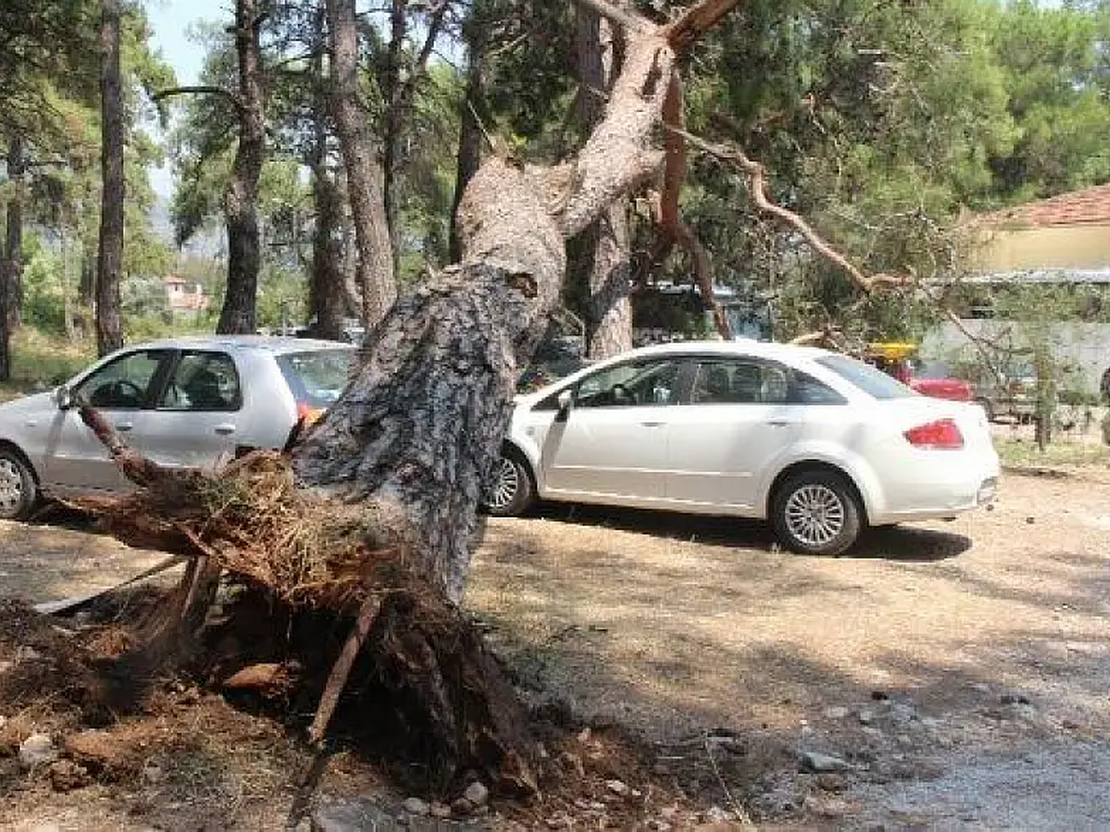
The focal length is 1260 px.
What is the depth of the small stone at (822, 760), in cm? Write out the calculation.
Opposite edges: (799, 760), (851, 766)
Real size: about 20.2 cm
Size in pixels = sqrt((851 - 799)^2 + (766 - 760)^2) = 52 px
Distance from the camera = focal length * real size / size in pixels = 1260 * 20.2 / 52 = 489.5 cm
